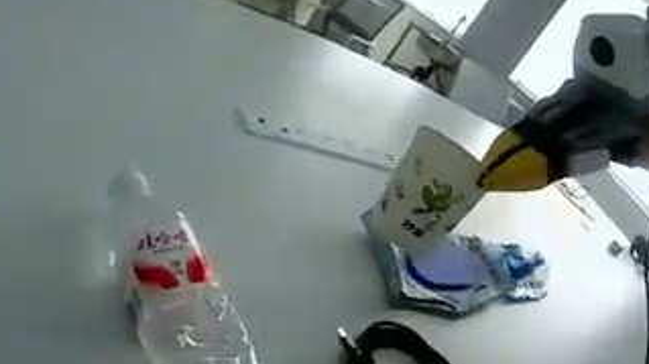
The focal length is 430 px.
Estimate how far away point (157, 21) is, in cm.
60.8
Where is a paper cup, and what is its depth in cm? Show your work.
Location: (432, 192)
Opposite edges: (401, 247), (459, 146)
Apparent size = sqrt((459 - 401)^2 + (247 - 146)^2) = 116 px
True size: about 8.0 cm
Distance = focal length * true size / apparent size = 430 * 8.0 / 116 = 29.7 cm
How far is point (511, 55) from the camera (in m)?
2.829
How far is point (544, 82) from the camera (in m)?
2.658
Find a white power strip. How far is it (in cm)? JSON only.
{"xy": [261, 125], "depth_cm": 52.5}
